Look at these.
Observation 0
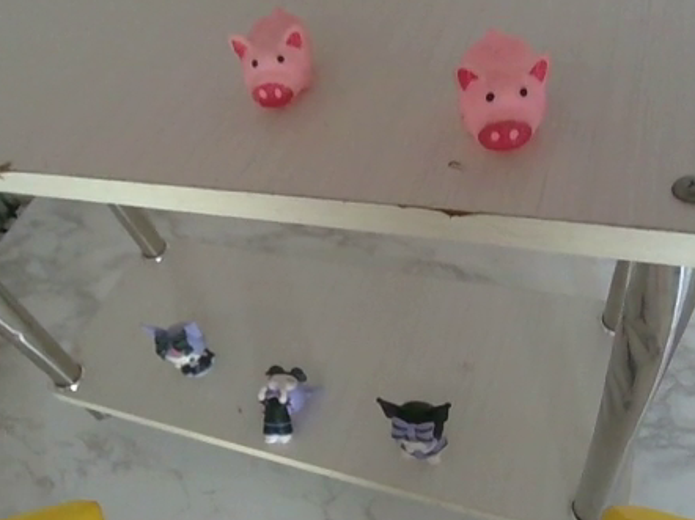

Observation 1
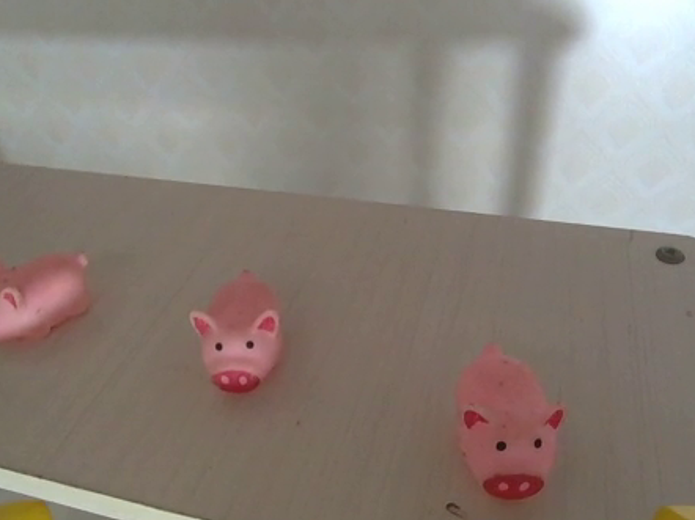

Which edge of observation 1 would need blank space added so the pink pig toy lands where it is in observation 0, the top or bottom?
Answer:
bottom
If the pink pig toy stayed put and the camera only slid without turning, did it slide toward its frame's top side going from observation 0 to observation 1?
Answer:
yes
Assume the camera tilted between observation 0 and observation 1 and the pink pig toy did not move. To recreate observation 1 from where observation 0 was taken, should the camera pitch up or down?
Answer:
up
